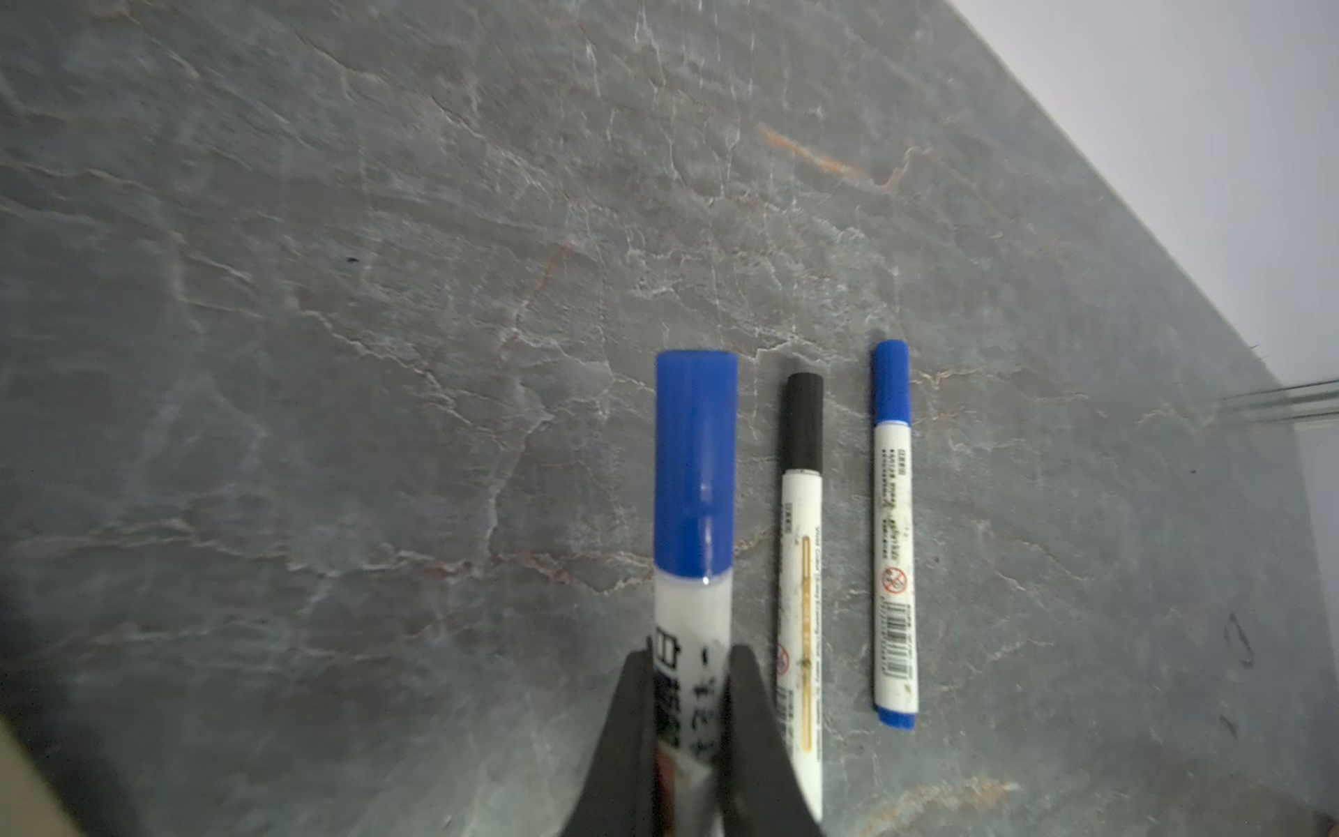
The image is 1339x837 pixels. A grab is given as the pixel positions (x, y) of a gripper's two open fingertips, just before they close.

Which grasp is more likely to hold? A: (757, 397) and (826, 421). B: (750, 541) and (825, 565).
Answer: B

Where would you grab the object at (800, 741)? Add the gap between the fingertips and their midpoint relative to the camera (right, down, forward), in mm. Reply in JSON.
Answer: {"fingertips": [[750, 553], [824, 560]], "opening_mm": 33, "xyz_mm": [39, 48, 165]}

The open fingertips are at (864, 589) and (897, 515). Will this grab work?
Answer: No

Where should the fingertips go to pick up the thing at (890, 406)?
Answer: [[832, 508], [925, 535]]

